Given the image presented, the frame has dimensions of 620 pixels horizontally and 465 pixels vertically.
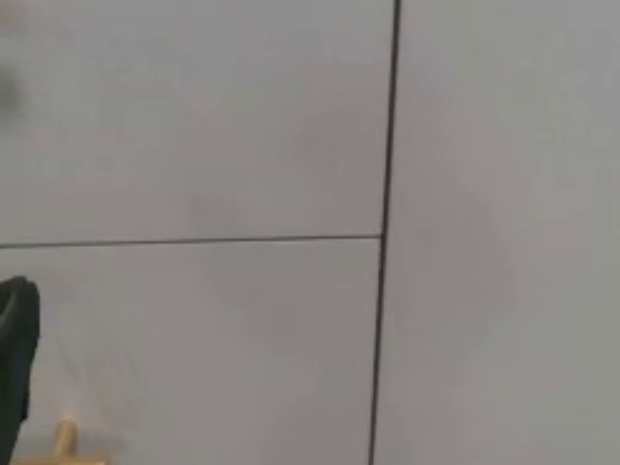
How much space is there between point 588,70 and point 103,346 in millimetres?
251

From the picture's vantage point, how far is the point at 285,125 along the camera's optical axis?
0.331 meters

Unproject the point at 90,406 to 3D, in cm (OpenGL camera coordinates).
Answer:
(-11.6, -9.2, -42.0)

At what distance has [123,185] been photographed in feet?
1.117

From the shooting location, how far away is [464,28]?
0.313 meters

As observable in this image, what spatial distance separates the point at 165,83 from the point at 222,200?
0.058m

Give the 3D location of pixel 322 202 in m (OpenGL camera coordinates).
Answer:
(0.005, 0.012, -0.353)

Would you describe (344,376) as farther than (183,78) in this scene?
Yes

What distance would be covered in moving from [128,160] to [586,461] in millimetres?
326

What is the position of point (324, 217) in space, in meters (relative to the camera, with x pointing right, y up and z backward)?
(0.006, 0.006, -0.359)

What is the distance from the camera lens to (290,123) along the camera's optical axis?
33.0 cm

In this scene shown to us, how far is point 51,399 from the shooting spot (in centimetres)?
41.5

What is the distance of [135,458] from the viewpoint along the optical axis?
17.69 inches

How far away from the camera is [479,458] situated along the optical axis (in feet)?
1.552

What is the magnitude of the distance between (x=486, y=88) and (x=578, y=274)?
0.114 m

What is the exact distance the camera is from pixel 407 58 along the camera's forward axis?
318mm

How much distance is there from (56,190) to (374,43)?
14.2 cm

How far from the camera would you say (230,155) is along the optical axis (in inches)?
13.25

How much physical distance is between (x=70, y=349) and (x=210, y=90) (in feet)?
0.513

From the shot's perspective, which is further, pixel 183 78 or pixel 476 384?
pixel 476 384
